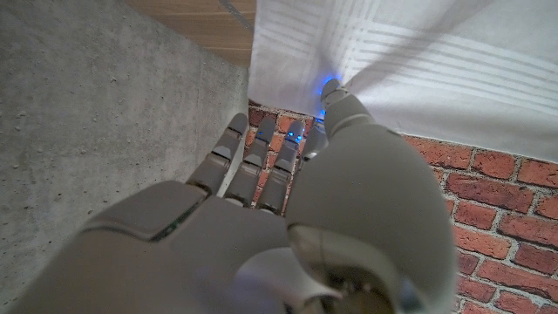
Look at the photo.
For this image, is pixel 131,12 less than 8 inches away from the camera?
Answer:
no
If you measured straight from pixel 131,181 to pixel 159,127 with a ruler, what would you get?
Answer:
5.4 inches
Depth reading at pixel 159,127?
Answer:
19.5 inches
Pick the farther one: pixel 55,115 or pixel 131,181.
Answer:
pixel 131,181
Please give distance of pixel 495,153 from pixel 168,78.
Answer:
33.9 inches
